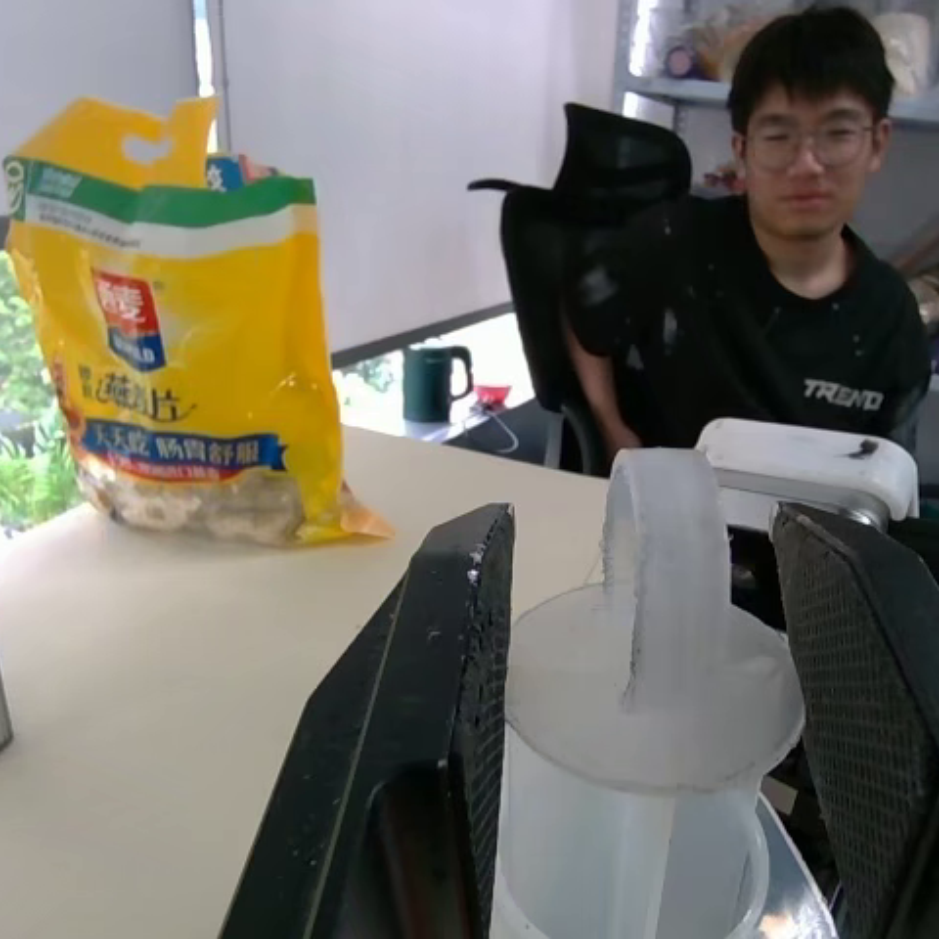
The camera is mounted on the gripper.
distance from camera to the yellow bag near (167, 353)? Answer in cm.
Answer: About 46.2 centimetres from the camera.
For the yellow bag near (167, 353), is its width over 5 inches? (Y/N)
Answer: Y.
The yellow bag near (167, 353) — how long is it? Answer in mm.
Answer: Best guess, 278 millimetres.
